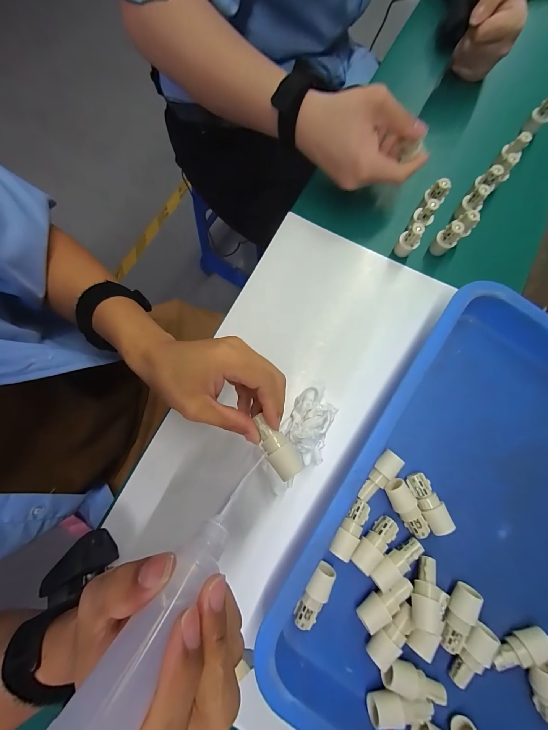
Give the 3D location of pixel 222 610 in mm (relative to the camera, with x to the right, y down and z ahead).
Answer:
(-25, 119, 137)

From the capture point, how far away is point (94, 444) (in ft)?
1.196

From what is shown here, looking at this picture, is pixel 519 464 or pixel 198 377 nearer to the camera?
pixel 198 377

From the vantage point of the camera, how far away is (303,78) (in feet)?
0.939

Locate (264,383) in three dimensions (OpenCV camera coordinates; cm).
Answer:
(-0.7, 1.4, 20.9)

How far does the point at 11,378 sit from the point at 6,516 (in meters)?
0.149

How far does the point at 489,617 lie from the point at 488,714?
0.263 feet

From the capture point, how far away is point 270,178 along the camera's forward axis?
1.575 feet

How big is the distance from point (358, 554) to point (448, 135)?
0.565 metres

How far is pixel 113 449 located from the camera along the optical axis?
0.398 metres

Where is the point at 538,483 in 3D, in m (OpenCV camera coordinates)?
(0.278, 0.125, 0.299)

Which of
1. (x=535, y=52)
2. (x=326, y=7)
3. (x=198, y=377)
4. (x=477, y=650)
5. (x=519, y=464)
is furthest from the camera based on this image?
(x=535, y=52)

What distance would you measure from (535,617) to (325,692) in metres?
0.212

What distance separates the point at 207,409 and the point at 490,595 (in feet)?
1.051

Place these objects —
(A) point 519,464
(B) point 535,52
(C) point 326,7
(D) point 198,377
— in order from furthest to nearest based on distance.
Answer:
(B) point 535,52
(C) point 326,7
(A) point 519,464
(D) point 198,377

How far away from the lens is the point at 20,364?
0.217 meters

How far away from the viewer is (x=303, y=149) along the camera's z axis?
325 mm

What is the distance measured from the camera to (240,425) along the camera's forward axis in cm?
22.2

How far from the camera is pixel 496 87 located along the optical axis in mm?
415

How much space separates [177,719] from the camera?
4.32 inches

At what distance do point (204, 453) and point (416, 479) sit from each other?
21.8cm

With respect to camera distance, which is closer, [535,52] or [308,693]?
[308,693]

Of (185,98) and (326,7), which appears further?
(185,98)
